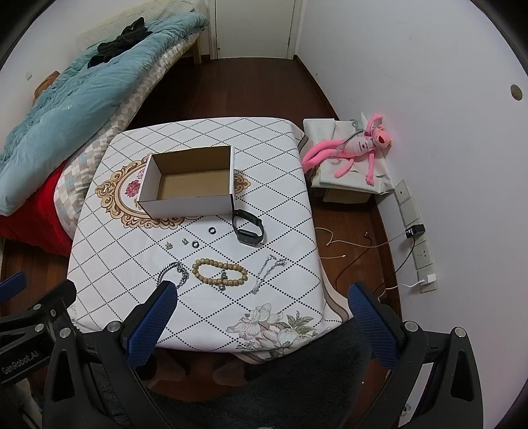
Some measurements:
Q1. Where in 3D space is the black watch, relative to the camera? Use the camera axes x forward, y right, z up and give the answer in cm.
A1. (34.8, -2.8, -2.3)

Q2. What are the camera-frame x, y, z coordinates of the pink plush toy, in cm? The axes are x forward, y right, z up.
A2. (73.9, 43.9, 34.9)

